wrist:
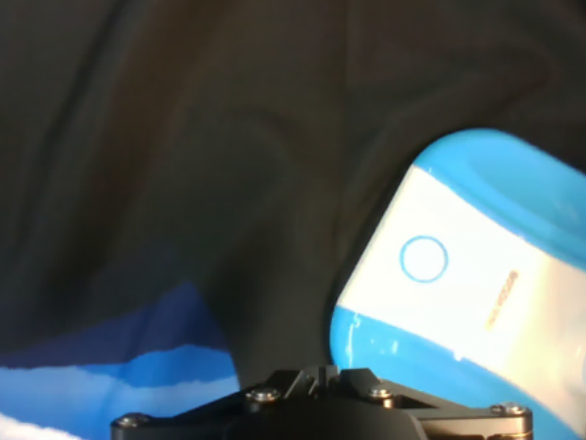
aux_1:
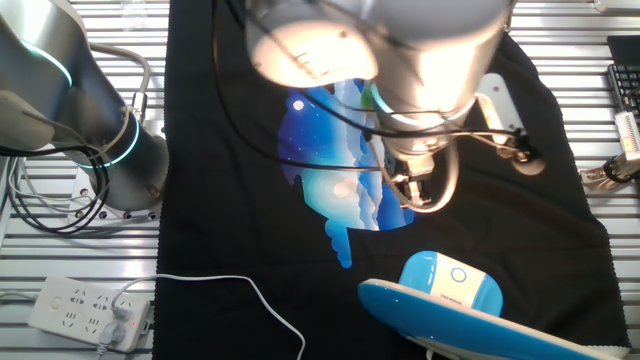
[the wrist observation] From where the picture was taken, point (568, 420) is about 12 inches away.
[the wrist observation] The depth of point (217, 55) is 13 inches.
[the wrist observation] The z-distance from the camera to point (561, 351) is 12 inches.
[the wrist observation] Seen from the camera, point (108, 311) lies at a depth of 13 inches.
